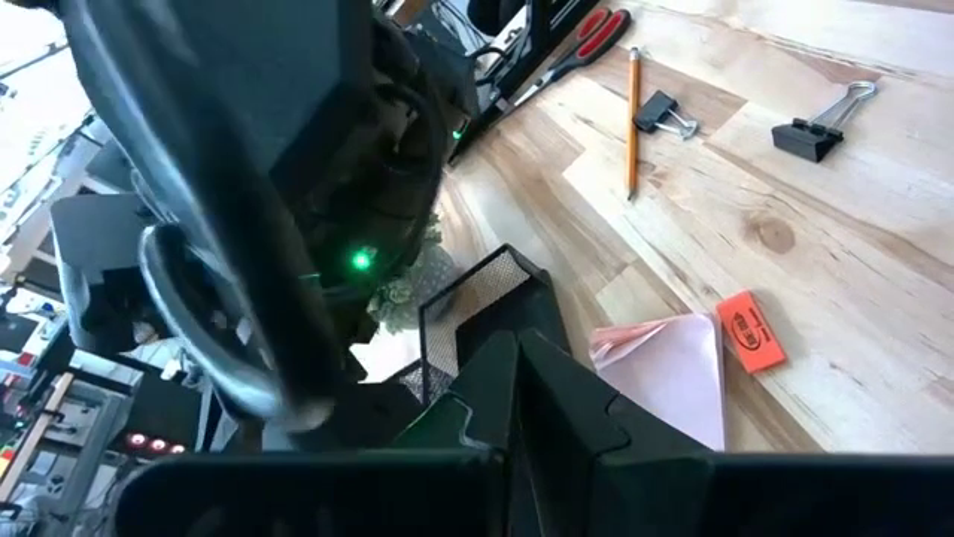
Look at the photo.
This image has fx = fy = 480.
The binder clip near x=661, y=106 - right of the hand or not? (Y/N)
Y
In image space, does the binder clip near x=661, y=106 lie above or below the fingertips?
In the picture, the binder clip near x=661, y=106 is above the fingertips.
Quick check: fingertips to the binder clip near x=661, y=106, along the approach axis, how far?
Roughly 12.9 inches ahead of the tips.
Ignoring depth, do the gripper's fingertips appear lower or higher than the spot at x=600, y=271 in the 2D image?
In the 2D image, the gripper's fingertips appear lower than the spot at x=600, y=271.
